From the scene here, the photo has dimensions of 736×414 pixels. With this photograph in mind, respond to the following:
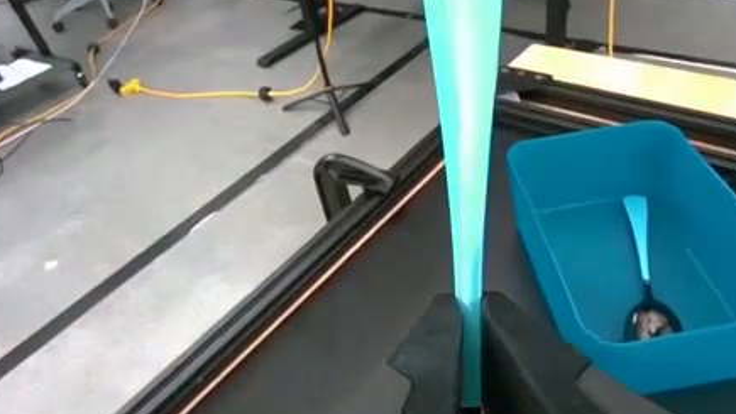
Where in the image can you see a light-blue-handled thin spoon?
[459,130]

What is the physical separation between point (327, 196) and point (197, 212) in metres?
1.584

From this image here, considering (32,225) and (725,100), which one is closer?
(725,100)

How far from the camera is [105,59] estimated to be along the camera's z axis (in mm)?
3289

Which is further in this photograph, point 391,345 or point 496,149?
point 496,149

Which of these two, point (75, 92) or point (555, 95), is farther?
point (75, 92)

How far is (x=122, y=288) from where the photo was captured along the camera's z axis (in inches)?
68.38

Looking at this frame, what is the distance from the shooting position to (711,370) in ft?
0.925

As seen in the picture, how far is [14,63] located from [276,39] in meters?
1.361

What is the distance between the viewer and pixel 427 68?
252.0 cm

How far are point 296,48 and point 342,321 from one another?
2.755 metres

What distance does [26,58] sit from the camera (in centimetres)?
308.2

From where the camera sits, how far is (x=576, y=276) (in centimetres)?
37.2

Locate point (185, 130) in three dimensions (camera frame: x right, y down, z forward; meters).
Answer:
(-0.787, -0.330, 2.465)

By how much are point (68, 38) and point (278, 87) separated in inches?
72.89

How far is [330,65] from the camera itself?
8.906ft

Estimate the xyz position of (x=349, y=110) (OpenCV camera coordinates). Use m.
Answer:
(-0.072, -0.407, 2.349)

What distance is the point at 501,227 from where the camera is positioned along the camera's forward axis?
0.424 metres
